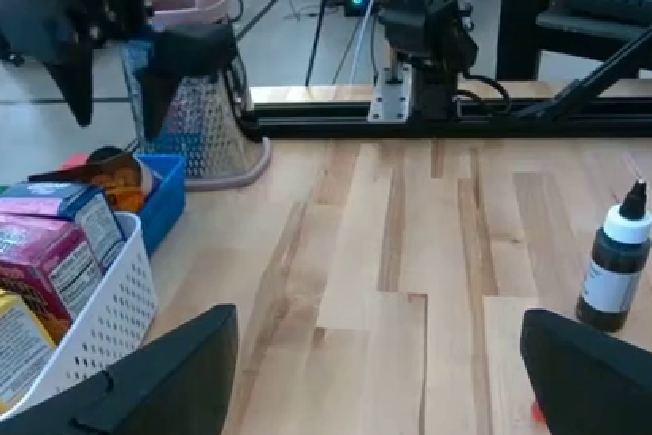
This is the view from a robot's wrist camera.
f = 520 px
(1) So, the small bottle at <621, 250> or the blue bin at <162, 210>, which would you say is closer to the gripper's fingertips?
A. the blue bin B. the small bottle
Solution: B
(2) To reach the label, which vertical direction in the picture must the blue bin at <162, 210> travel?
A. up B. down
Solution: B
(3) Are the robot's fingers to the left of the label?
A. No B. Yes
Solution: B
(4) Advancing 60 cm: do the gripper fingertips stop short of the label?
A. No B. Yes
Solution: A
